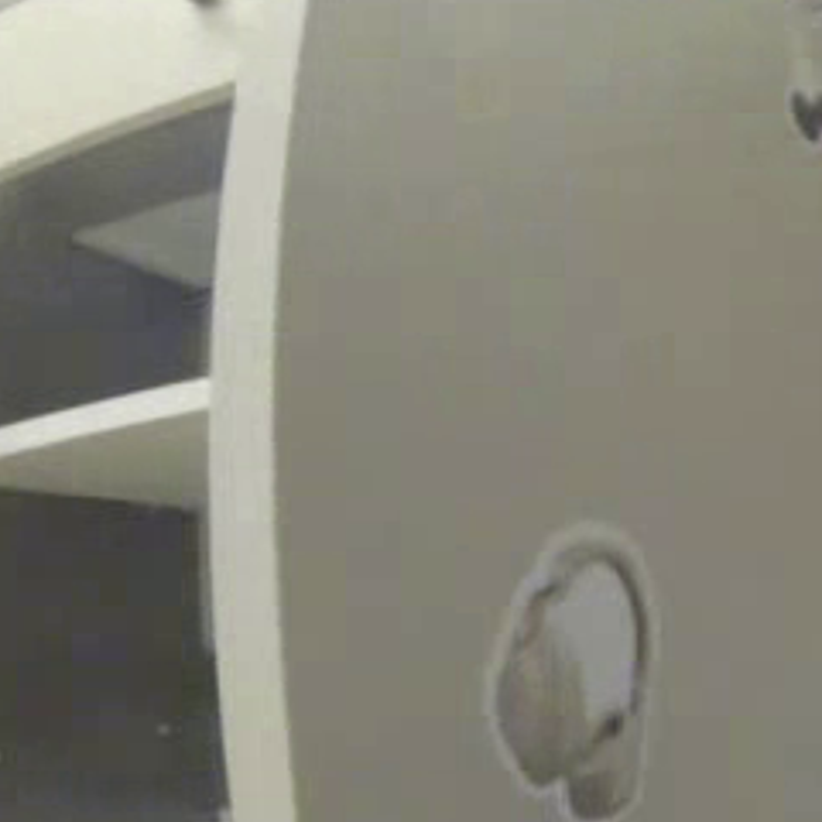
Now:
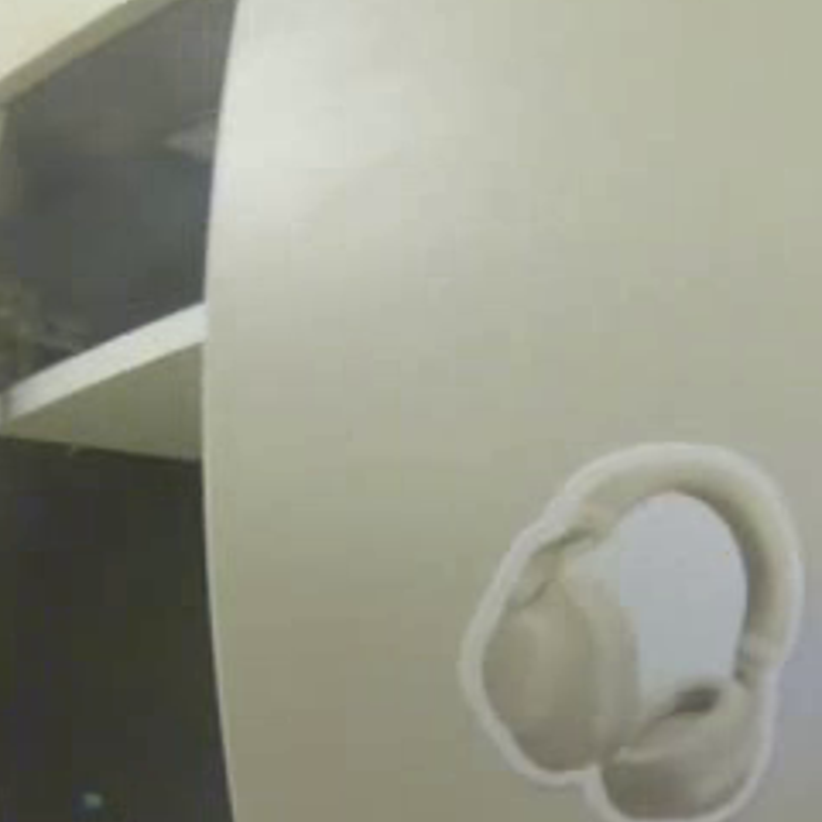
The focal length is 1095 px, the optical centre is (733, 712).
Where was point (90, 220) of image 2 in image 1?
out of view
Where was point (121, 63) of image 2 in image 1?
[29, 192]
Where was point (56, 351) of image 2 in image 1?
out of view
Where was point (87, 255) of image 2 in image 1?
out of view
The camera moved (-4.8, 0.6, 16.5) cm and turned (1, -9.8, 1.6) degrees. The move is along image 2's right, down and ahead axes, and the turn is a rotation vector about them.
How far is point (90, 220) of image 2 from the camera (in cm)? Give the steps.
Match in image 1: out of view, so can't triangulate
Estimated depth ≈ 36.9 cm
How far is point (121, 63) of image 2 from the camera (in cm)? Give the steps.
Match in image 1: (29, 192)
Lens distortion: too large to triangulate
Estimated depth ≈ 30.8 cm
